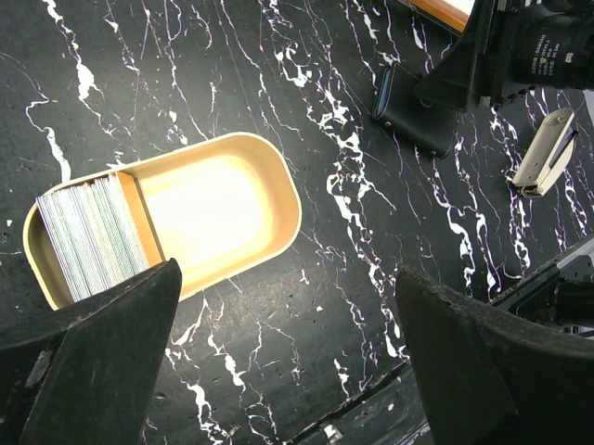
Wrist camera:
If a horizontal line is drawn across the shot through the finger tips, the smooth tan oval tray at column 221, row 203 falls above it.
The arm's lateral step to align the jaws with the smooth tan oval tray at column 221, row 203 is 5.8 cm left.
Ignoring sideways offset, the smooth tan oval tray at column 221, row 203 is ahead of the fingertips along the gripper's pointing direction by 13.3 cm.
